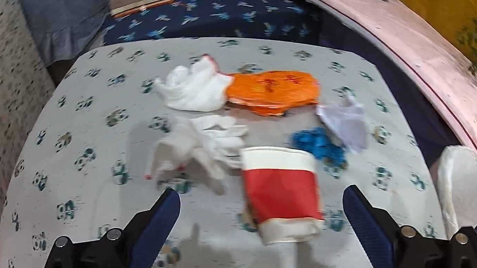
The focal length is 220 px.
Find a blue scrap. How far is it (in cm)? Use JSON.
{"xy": [320, 145], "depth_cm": 23.3}
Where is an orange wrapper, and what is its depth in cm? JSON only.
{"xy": [276, 91], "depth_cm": 28.1}
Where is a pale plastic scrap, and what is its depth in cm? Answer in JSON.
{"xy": [346, 122], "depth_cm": 22.6}
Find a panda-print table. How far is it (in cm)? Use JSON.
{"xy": [95, 117], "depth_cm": 25.4}
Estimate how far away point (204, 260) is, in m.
0.169
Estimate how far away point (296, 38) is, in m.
0.734
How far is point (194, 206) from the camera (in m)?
0.201
